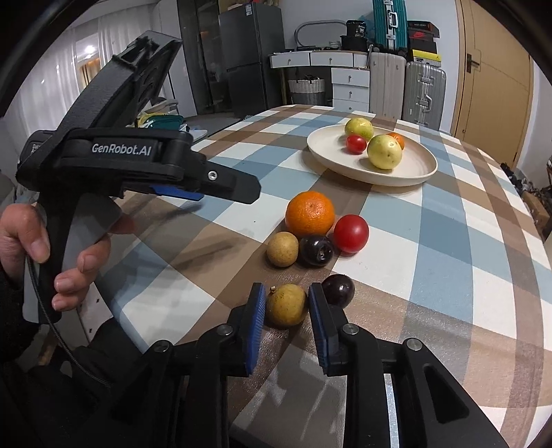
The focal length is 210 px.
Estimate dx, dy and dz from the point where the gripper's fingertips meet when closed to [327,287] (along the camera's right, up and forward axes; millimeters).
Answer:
(28, 2, 16)

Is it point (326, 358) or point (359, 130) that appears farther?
point (359, 130)

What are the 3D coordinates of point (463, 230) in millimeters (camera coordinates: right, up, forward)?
(221, 11, 195)

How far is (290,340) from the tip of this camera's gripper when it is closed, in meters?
0.04

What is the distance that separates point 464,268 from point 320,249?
6.31 inches

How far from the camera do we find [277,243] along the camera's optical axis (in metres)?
0.17

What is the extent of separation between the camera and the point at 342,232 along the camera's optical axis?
0.17 m

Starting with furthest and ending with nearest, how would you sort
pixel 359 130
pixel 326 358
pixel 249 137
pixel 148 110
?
pixel 148 110 > pixel 249 137 > pixel 359 130 > pixel 326 358

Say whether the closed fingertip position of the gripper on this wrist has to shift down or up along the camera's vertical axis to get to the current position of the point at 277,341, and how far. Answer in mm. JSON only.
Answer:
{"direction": "down", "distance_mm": 38}

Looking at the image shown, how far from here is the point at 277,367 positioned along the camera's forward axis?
12.8cm

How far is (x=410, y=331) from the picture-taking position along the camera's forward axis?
0.13 meters

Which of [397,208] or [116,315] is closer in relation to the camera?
[116,315]

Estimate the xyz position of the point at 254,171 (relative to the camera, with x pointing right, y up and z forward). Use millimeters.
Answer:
(-48, 103, 311)

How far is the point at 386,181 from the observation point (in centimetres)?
23.3

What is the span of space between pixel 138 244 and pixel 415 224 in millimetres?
333

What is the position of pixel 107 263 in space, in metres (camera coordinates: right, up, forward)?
(-0.233, -0.032, 0.202)

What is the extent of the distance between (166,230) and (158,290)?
88 mm

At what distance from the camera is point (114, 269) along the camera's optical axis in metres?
0.19

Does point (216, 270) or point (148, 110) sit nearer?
point (216, 270)

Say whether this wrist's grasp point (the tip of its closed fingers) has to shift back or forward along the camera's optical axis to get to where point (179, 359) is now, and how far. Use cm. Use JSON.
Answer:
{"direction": "back", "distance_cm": 6.6}

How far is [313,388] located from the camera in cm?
11.5

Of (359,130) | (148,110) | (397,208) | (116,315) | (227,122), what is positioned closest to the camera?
(116,315)

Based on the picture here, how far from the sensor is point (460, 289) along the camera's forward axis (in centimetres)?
14.8

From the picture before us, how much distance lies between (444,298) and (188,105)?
3.94 m

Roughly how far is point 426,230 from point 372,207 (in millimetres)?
70

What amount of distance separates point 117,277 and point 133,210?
0.14 meters

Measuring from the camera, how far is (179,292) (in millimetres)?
173
